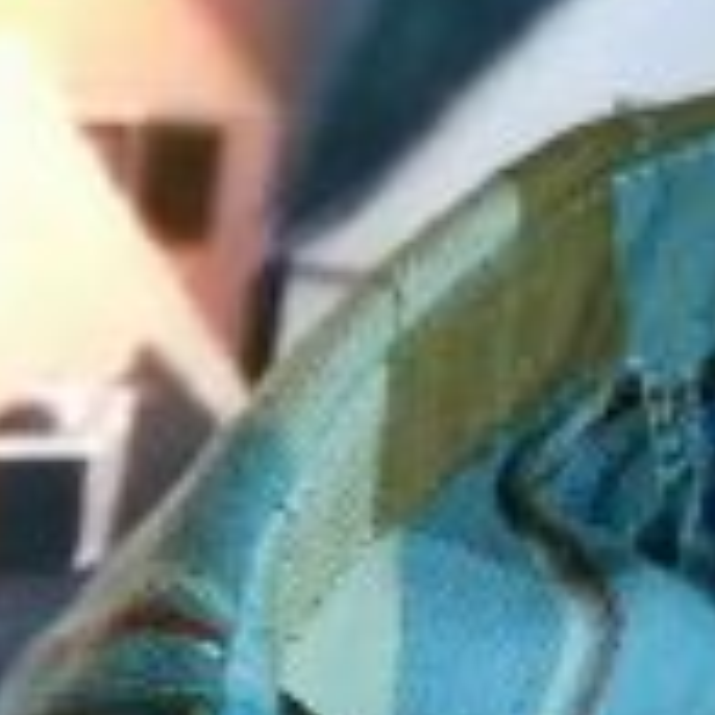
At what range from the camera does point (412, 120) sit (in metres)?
0.187

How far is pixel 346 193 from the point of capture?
18.7 cm

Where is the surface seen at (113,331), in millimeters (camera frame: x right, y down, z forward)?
(-25, -3, 181)

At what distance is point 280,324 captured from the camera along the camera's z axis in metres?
0.190

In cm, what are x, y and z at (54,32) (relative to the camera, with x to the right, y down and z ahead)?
(-2.8, -3.1, 16.6)

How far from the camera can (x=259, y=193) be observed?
18.3 cm

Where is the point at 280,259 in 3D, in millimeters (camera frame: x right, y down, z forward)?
(-8, -10, 187)

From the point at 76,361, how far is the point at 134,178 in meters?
0.020

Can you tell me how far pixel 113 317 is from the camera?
18.1 cm

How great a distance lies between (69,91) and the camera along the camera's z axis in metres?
0.169

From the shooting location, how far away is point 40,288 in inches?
6.91

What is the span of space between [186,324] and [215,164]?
0.057ft

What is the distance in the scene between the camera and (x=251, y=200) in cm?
18.3

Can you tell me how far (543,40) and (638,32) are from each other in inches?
0.47

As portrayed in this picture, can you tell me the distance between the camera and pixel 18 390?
0.179 metres

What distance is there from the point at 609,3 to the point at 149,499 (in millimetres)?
72
